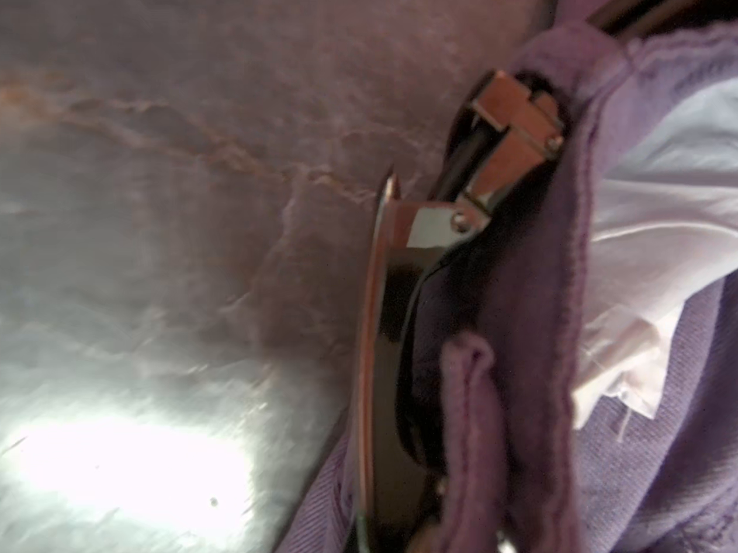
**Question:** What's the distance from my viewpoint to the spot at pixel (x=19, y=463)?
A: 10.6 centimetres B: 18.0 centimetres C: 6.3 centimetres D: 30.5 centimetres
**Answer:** A

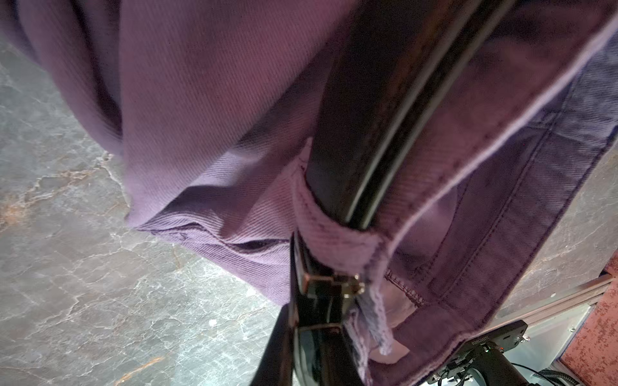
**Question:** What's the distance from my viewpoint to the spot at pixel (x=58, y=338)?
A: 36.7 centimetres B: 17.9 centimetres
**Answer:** B

